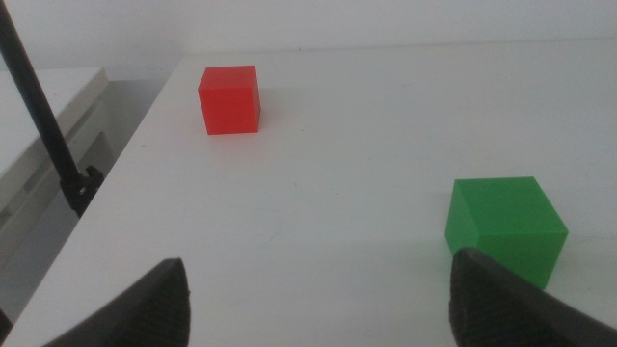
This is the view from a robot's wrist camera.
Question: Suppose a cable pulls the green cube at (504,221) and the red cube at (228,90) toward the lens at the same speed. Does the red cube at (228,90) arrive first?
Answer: no

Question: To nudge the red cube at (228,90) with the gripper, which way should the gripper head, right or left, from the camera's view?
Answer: left

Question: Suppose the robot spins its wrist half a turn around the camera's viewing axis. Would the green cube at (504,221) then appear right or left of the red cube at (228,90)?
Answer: left

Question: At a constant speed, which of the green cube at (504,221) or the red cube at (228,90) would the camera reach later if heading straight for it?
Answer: the red cube

